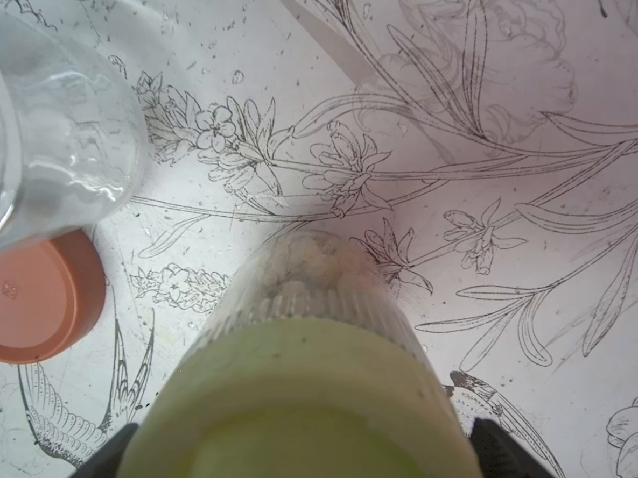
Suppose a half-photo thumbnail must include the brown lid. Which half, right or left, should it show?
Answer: left
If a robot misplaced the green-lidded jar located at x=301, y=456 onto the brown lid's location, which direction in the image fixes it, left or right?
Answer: right
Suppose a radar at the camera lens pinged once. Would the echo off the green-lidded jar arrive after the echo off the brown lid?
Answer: no
